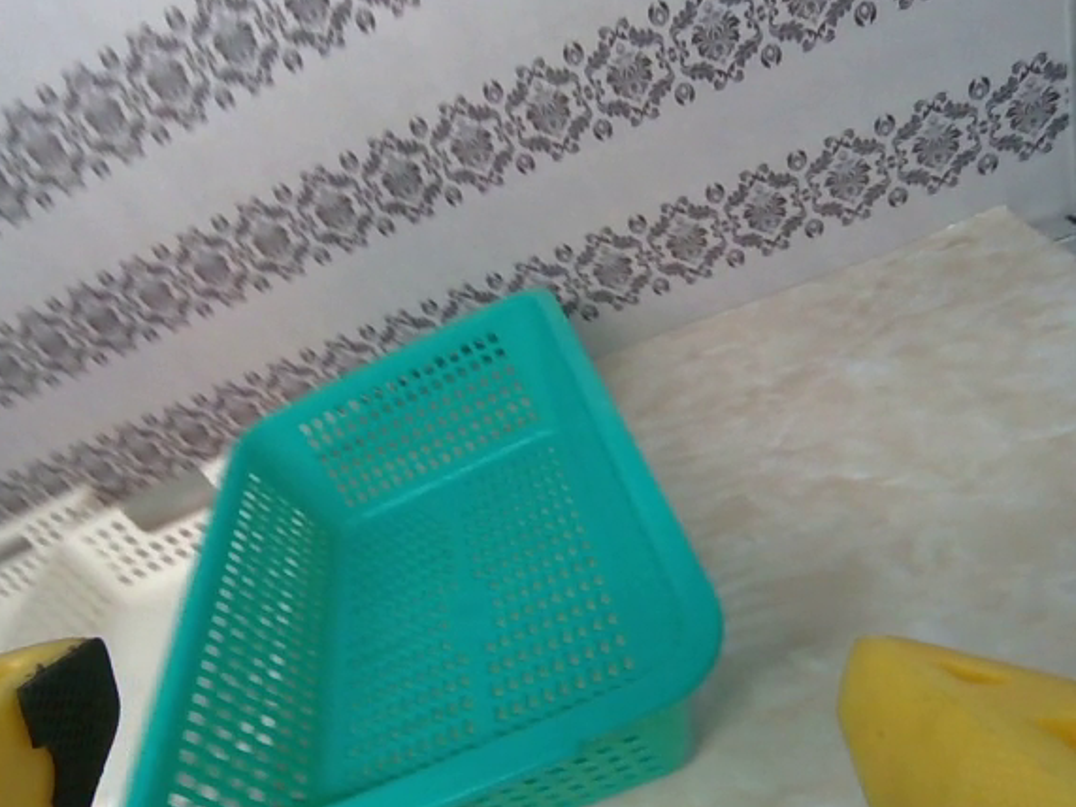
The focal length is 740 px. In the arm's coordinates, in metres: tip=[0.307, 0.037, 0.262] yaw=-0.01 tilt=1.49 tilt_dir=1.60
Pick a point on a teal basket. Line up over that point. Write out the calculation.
Teal basket: at (449, 632)
Spot straight below the gripper: below the image
Offset right in the image: about -0.132 m
Offset up in the image: about 0.250 m
Image right, in the arm's axes = (cos(yaw), sin(yaw)) = (cos(-0.01), sin(-0.01)) = (1.000, -0.010)
Image up, in the arm's axes = (-sin(yaw), cos(yaw)) = (0.010, 1.000)
Move = offset right * image right + offset up * image up = -0.132 * (1.000, -0.010) + 0.250 * (0.010, 1.000) = (-0.130, 0.251) m
New position = tip + move = (0.307, 0.037) + (-0.130, 0.251) = (0.177, 0.288) m
Length of the move = sqrt((-0.130)^2 + 0.251^2) = 0.283 m
Lined up to begin with (within 0.02 m)? 0.283 >= 0.02, so no
